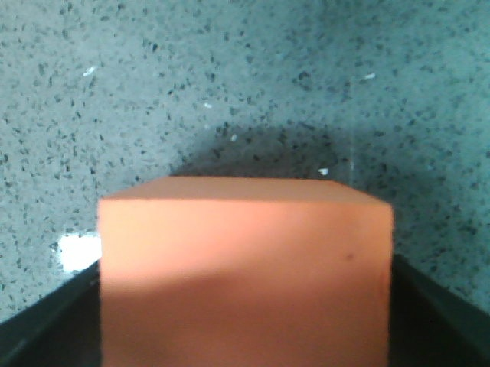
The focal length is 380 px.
the orange cube at pixel 245,252 offset from gripper (L/R): left by 0.2 cm
TCP vertical move in camera frame for the orange cube at pixel 245,252: up
